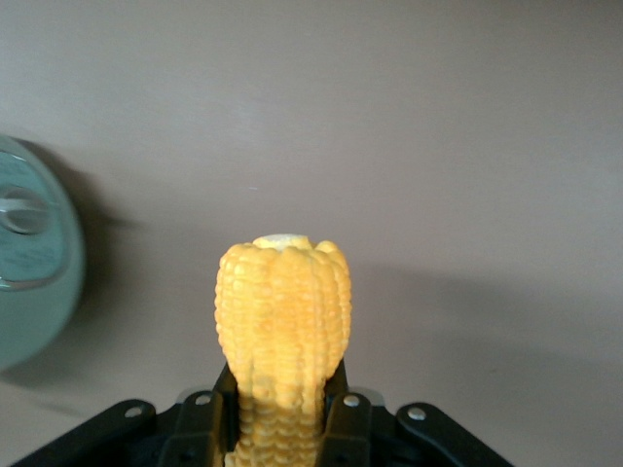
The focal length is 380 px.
[request] Please report the distance between the lens and the surface at (563, 174). Use centimeters. Just the number.
[reply] 31.4
[request] Tell me the distance from the camera to the surface at (160, 173). Use centimeters. Just the number.
[reply] 37.0
[request] How far away from the viewer does the surface at (67, 126) sit in centimeters? Just the number.
[reply] 38.0
[request] How far away from the viewer does the surface at (107, 310) sit in centimeters? Just the number.
[reply] 39.6
[request] From this vantage point, how far off is the surface at (171, 100) in centimeters? Just the number.
[reply] 36.0
[request] Give the depth of the surface at (245, 191) relative to the camera. Use centimeters. Just the number.
[reply] 35.8
